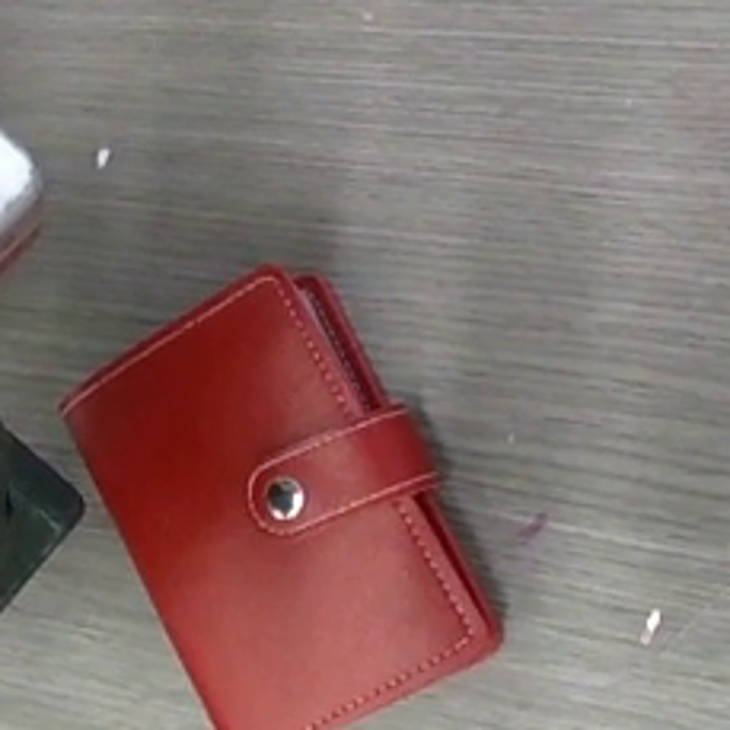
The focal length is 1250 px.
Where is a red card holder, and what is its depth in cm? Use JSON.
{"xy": [266, 482], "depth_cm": 29.1}
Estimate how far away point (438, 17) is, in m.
0.31
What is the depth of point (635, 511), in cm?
28.9
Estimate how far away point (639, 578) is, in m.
0.29
